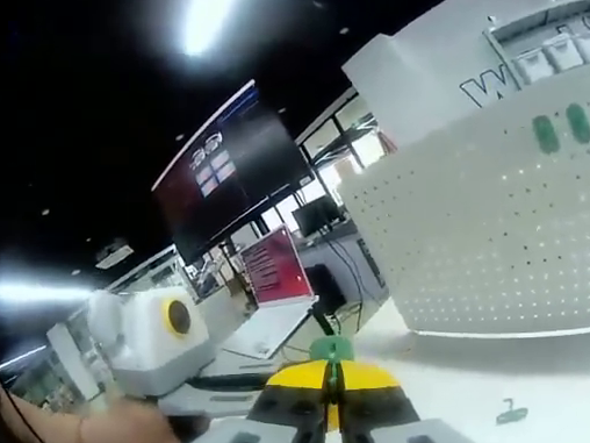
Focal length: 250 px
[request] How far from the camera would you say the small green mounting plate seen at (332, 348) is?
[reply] 12.8cm
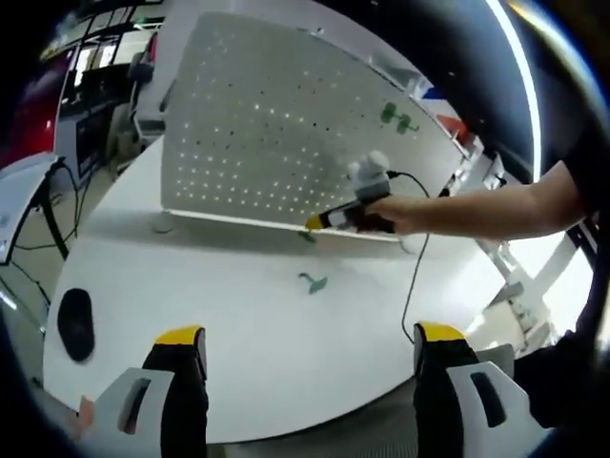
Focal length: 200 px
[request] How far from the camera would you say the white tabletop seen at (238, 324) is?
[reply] 24.4cm
